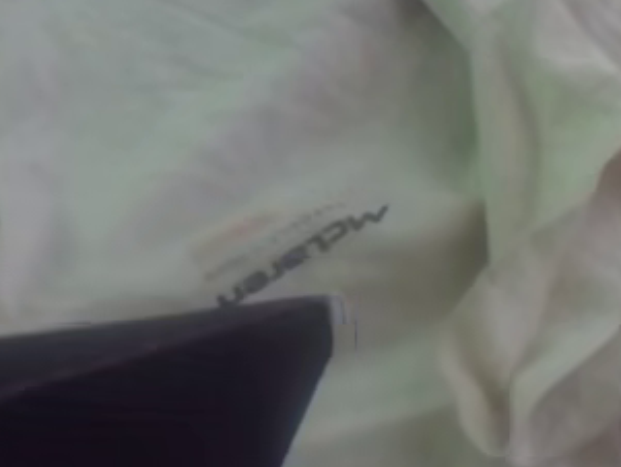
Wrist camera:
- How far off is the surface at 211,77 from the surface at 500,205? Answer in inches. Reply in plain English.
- roughly 6.1 in
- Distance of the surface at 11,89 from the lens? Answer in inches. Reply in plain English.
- It's 13.8 in away.
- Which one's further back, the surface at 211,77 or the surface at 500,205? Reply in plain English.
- Farther: the surface at 211,77
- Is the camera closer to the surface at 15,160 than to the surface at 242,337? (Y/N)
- N
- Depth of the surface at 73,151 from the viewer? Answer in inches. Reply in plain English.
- Depth: 13.0 in.
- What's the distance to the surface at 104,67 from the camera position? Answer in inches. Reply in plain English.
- The camera is 13.7 in from the surface at 104,67.
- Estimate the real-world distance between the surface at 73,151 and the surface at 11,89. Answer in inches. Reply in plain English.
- Around 2.4 in.
